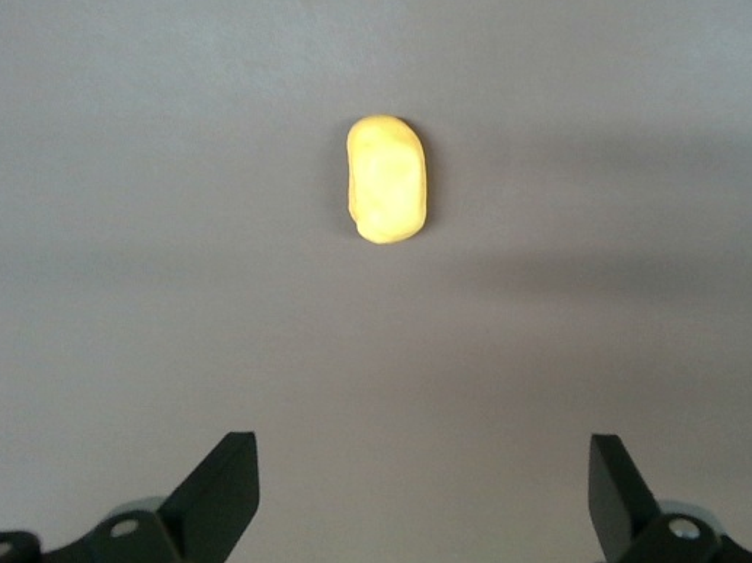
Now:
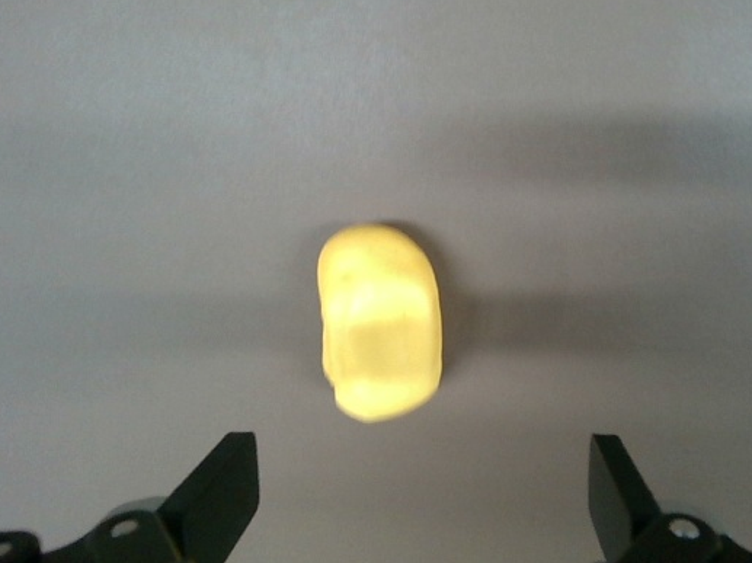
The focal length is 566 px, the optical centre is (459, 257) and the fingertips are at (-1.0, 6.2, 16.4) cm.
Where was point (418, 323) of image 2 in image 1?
[414, 177]
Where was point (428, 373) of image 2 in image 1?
[420, 212]
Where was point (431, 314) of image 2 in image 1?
[420, 172]
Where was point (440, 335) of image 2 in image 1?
[425, 186]
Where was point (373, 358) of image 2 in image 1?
[383, 197]
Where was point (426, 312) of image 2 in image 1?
[418, 170]
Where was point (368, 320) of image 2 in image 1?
[381, 173]
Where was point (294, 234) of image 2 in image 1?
[330, 124]
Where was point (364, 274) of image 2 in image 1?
[379, 142]
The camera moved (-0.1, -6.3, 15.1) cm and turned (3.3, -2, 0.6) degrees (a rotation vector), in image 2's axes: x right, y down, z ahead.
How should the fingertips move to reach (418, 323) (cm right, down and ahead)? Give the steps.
Same point in image 1: (414, 177)
Lens distortion: small
Corrected for the turn = (414, 177) rotated by (-3.3, 2, -0.6) degrees = (433, 211)
Parallax in y = 211 - 323 = -112 px
Pixels from centre = 211 - 257 = -46 px
Depth = (focal length * move down - pixels from centre * move ahead) / parallax = (566 * (-6.3) - (-46) * 15.1) / (-112) = (-3565.8 - (-694.6)) / (-112) = -2871.2 / (-112) = 25.6 cm
Right of the camera = (x - centre x) * depth / focal length = (418 - 459) * 25.6 / 566 = -1.9 cm
Down from the camera = (y - centre y) * depth / focal length = (323 - 257) * 25.6 / 566 = 3.0 cm
From the fingertips = (right, down, depth) - fingertips = (-1.9, 3.0, 25.6) - (-1.0, 6.2, 16.4) = (-0.9, -3.2, 9.2) cm
Is that point where the fingertips would close? no
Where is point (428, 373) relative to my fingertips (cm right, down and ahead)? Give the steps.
Same point in image 1: (420, 212)
Lens distortion: small
Corrected for the turn = (420, 212) rotated by (-3.3, 2, -0.6) degrees = (440, 245)
Parallax in y = 245 - 373 = -128 px
Pixels from centre = 245 - 257 = -12 px
Depth = (focal length * move down - pixels from centre * move ahead) / parallax = (566 * (-6.3) - (-12) * 15.1) / (-128) = (-3565.8 - (-181.2)) / (-128) = -3384.6 / (-128) = 26.4 cm
Right of the camera = (x - centre x) * depth / focal length = (428 - 459) * 26.4 / 566 = -1.4 cm
Down from the camera = (y - centre y) * depth / focal length = (373 - 257) * 26.4 / 566 = 5.4 cm
From the fingertips = (right, down, depth) - fingertips = (-1.4, 5.4, 26.4) - (-1.0, 6.2, 16.4) = (-0.4, -0.8, 10.0) cm
Is that point where the fingertips would close? no
